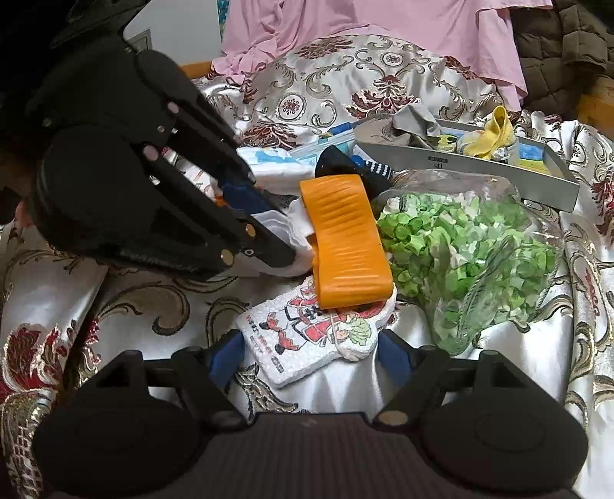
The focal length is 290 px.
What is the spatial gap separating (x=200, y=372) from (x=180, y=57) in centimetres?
160.7

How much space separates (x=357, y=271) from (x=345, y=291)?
0.013 meters

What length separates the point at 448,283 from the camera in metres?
0.148

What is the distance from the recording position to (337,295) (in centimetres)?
15.2

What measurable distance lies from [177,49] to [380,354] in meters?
1.635

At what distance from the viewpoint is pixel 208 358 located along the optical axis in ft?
0.330

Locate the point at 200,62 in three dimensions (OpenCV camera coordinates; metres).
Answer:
(-0.357, -0.664, 0.698)

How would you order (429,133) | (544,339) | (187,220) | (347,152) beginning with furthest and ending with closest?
(429,133) > (347,152) > (544,339) > (187,220)

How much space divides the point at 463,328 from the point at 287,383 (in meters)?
0.104

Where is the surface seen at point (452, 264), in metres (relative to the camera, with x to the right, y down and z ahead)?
(0.082, -0.002, 0.150)

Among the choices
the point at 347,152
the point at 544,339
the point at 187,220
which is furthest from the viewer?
the point at 347,152

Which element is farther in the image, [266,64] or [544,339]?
[266,64]

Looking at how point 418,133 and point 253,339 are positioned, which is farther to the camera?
point 418,133

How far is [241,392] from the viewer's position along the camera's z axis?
0.451ft

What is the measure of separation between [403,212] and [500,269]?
84mm

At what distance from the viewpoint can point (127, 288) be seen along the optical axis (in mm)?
173

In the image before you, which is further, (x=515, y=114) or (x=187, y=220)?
(x=515, y=114)

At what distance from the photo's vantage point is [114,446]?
37mm

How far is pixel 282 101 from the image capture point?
0.528 metres

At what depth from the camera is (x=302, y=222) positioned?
0.178 m

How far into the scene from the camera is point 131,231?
0.242 ft

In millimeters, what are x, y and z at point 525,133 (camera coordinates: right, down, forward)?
(496, -309, 461)

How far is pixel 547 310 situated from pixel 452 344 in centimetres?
7.7
